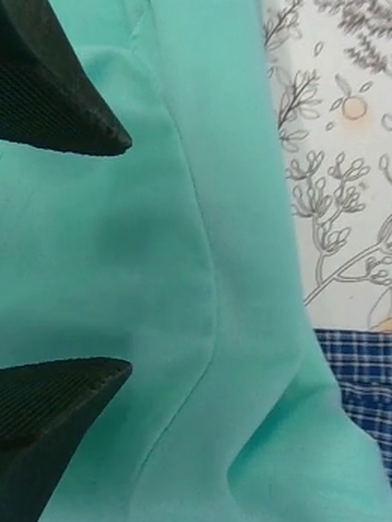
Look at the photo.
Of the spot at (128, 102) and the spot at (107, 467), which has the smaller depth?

the spot at (107, 467)

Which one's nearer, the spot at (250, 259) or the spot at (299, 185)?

the spot at (250, 259)

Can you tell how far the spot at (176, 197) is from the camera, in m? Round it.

around 0.19 meters

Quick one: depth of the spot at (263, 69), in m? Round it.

around 0.20 meters

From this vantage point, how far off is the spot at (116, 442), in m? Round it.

around 0.16 meters

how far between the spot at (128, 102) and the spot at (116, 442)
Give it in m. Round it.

around 0.11 meters

